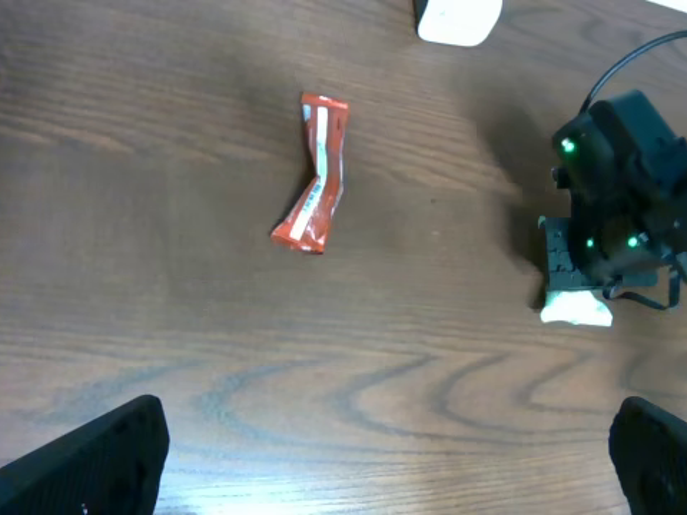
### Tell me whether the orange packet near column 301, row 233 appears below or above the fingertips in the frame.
In the frame, the orange packet near column 301, row 233 is above the fingertips.

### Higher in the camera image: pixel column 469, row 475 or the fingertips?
In the camera image, the fingertips appear higher than pixel column 469, row 475.

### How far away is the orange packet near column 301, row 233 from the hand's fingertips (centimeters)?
Distance is 35.0 cm.

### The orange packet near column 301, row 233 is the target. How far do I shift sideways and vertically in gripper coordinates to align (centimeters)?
Go 8.2 cm left and 9.8 cm down.

